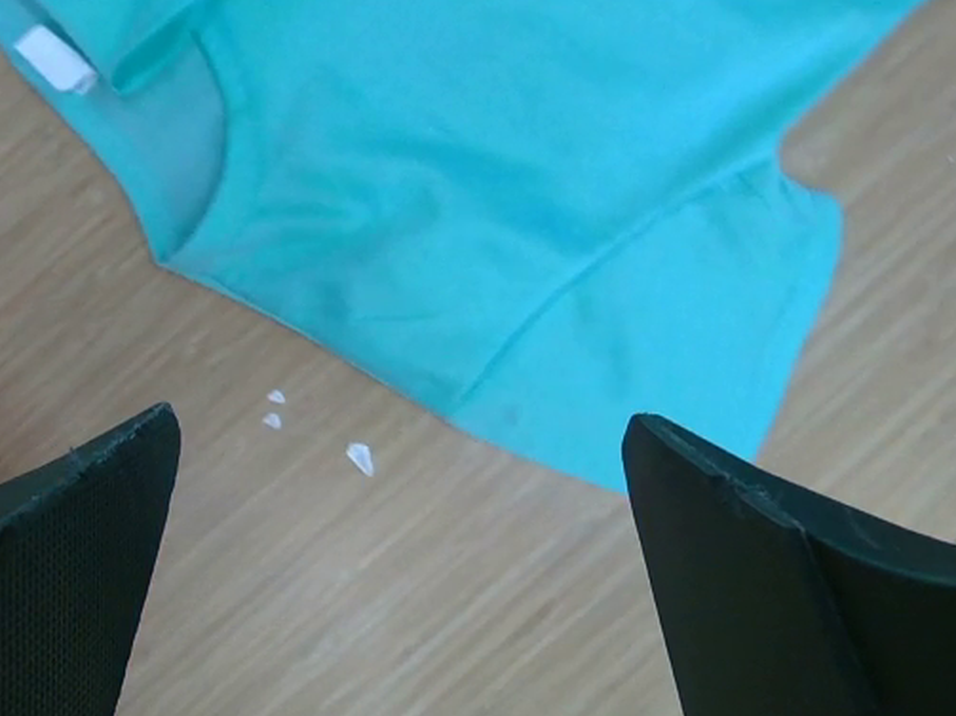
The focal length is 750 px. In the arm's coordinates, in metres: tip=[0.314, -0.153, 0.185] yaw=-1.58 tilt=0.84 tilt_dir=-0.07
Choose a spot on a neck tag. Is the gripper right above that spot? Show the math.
Neck tag: pixel (52, 57)
Spot straight below the gripper: (384, 356)
Gap right in the image ≈ -0.130 m
Gap up in the image ≈ 0.119 m
Image right, in the arm's axes = (cos(yaw), sin(yaw)) = (cos(-1.58), sin(-1.58)) = (-0.009, -1.000)
Image up, in the arm's axes = (-sin(yaw), cos(yaw)) = (1.000, -0.009)
Move = gap right * image right + gap up * image up = -0.130 * (-0.009, -1.000) + 0.119 * (1.000, -0.009) = (0.120, 0.129) m
New position = tip + move = (0.314, -0.153) + (0.120, 0.129) = (0.434, -0.024) m
Length of the move = sqrt(0.120^2 + 0.129^2) = 0.176 m
Lined up (within 0.02 m)? 0.176 >= 0.02, so no
